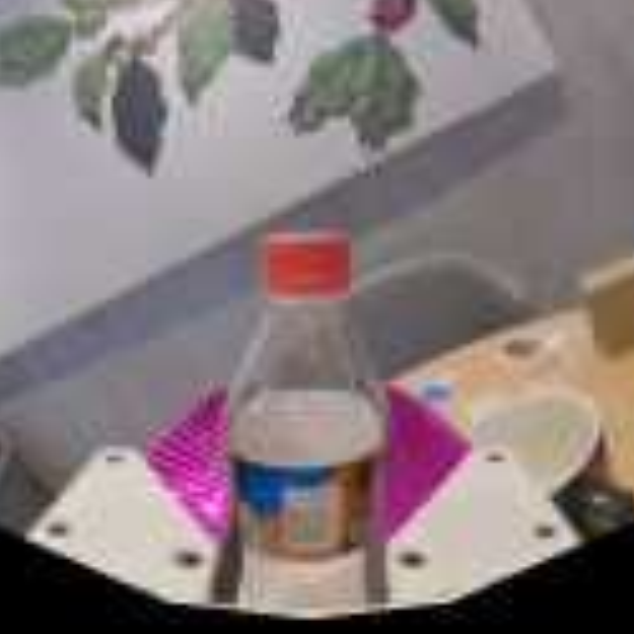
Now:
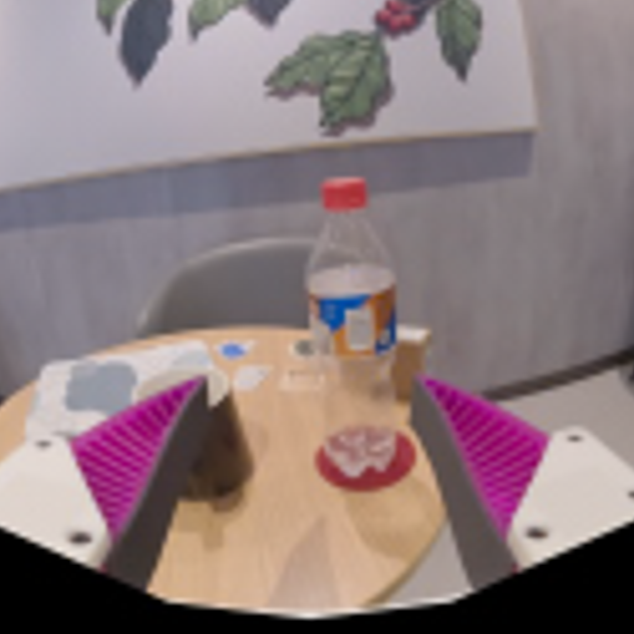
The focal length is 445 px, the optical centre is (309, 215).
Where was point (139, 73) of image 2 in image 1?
[149, 158]
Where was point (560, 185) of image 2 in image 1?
[601, 114]
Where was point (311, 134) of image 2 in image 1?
[356, 156]
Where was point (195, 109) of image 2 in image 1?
[223, 175]
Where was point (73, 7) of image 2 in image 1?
[51, 115]
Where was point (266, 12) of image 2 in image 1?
[260, 50]
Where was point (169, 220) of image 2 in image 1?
[237, 304]
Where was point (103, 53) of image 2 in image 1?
[101, 151]
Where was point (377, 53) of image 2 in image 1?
[388, 50]
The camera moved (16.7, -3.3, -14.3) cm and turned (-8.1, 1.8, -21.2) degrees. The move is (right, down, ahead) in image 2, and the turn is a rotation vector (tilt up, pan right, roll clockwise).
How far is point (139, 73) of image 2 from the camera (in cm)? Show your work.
In image 1: (149, 158)
Lens distortion: too large to triangulate
Estimated depth: about 129.7 cm
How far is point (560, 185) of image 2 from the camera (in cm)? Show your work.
In image 1: (601, 114)
Lens distortion: too large to triangulate
Estimated depth: about 140.6 cm
